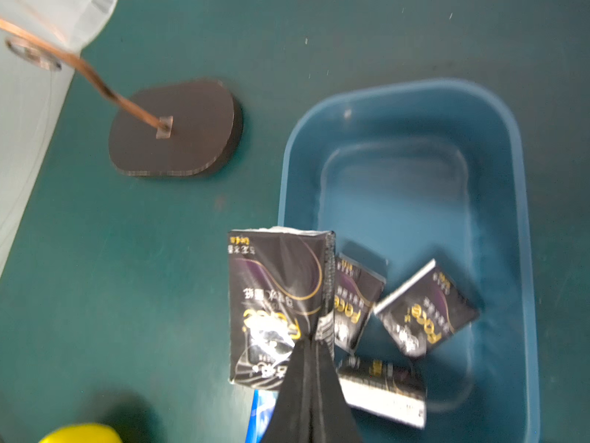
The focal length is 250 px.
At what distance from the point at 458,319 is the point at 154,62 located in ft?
1.719

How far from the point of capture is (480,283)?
195mm

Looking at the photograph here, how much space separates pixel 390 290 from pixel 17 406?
0.553m

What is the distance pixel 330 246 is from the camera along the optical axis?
10.3cm

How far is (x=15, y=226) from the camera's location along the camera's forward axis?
0.465m

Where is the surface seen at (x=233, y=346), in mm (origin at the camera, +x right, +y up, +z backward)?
(-25, -47, -103)

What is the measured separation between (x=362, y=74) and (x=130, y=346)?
41.8 centimetres

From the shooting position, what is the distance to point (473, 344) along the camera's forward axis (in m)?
0.193

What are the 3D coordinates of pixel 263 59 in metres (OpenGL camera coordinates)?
(-0.042, 0.201, -0.330)

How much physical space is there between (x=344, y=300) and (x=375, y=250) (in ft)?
0.176

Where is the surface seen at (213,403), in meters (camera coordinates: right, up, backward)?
(-0.087, -0.182, -0.270)

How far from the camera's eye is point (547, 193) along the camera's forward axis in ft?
0.646

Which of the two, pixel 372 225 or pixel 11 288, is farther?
pixel 11 288

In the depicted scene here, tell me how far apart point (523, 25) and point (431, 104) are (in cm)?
14.5

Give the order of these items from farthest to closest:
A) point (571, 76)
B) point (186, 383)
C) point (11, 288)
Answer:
point (11, 288) > point (186, 383) > point (571, 76)

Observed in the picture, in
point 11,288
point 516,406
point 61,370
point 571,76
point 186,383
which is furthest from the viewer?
point 11,288

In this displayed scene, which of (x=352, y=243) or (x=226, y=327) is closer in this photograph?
(x=352, y=243)

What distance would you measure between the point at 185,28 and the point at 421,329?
501 millimetres

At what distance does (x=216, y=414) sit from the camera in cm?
26.7

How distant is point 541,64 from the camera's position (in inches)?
8.53

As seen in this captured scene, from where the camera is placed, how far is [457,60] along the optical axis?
0.243 meters

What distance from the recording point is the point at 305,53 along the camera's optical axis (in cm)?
30.8

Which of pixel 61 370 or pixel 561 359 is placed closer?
pixel 561 359
